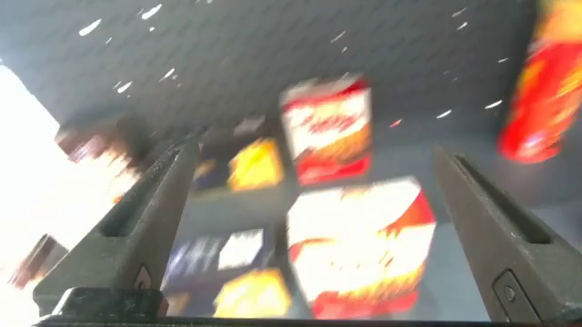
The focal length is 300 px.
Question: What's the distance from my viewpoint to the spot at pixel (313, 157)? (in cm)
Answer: 42.0

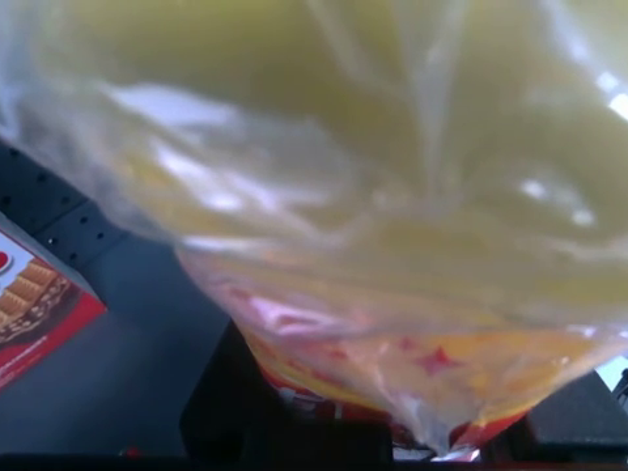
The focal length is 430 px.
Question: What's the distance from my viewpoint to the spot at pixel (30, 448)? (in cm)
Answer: 29.7

